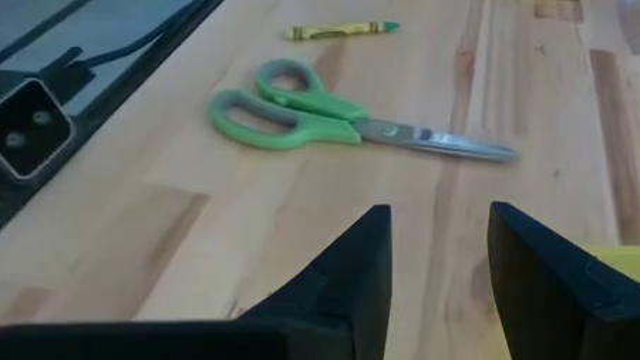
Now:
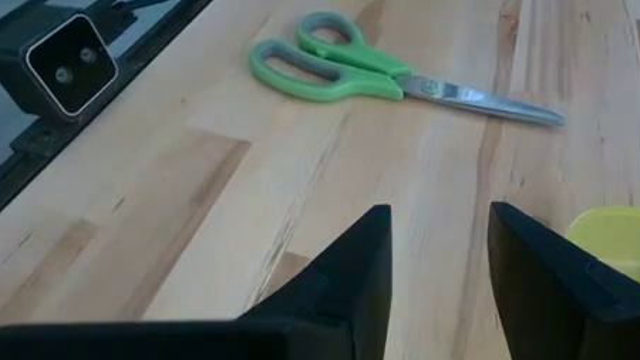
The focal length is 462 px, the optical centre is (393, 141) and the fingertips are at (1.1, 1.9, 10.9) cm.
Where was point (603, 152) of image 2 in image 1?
[558, 186]
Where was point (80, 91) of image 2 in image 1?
[33, 154]
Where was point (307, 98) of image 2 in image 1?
[266, 147]
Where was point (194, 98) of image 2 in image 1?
[152, 153]
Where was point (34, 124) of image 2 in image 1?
out of view
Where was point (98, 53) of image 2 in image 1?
[53, 114]
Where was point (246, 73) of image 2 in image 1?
[206, 124]
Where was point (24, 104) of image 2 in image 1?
out of view
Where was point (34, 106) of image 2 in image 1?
out of view
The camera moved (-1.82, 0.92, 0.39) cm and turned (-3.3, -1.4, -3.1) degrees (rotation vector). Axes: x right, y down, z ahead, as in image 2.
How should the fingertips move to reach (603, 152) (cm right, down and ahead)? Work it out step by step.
In image 1: (558, 186)
Lens distortion: small
With the camera's turn undone = (558, 186) rotated by (3.3, 1.4, 3.1) degrees = (568, 169)
Disparity in x = 568 - 603 = -35 px
Pixels from centre = 568 - 393 = 175 px
Depth = (focal length × move right - pixels from centre × move ahead) / disparity = (462 × (-1.82) - 175 × 0.39) / (-35) = (-840.84 - 68.25) / (-35) = -909.09 / (-35) = 26.0 cm
Right of the camera = (x - centre x) × depth / focal length = (603 - 393) × 26.0 / 462 = 11.8 cm
Down from the camera = (y - centre y) × depth / focal length = (152 - 141) × 26.0 / 462 = 0.6 cm
From the fingertips = (right, down, depth) - fingertips = (11.8, 0.6, 26.0) - (1.1, 1.9, 10.9) = (10.7, -1.3, 15.1) cm
Between the fingers? no
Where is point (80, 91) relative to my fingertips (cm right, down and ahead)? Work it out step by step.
In image 1: (33, 154)
Lens distortion: small
With the camera's turn undone = (33, 154) rotated by (3.3, 1.4, 3.1) degrees = (51, 109)
Disparity in x = 51 - 80 = -29 px
Pixels from centre = 51 - 393 = -342 px
Depth = (focal length × move right - pixels from centre × move ahead) / disparity = (462 × (-1.82) - (-342) × 0.39) / (-29) = (-840.84 - (-133.38)) / (-29) = -707.46 / (-29) = 24.4 cm
Right of the camera ≈ -16.8 cm
Down from the camera ≈ -2.7 cm
From the fingertips = (right, down, depth) - fingertips = (-16.8, -2.7, 24.4) - (1.1, 1.9, 10.9) = (-17.9, -4.6, 13.5) cm
Between the fingers? no
